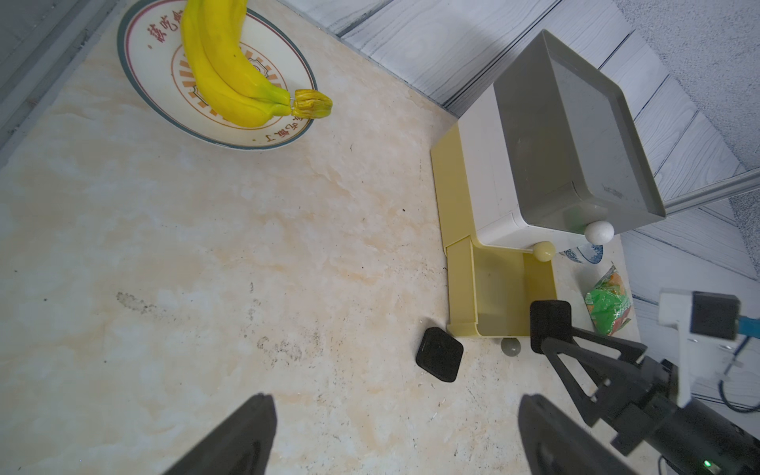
Prompt: Tell me the horizontal and vertical moves to align the end effector with the plate located at [151, 53]. [centimetres]
Response: 25.5 cm left; 13.6 cm up

Prompt: how far sideways is the yellow knob from the tool tip
[centimetres]
Response: 20.8 cm right

Prompt: how far ahead of the gripper tips is the plate located at [151, 53] along its axis
[centimetres]
Response: 28.4 cm

Prompt: What depth would a depth sensor at the camera report for the yellow knob? [centimetres]
Response: 35.3 cm

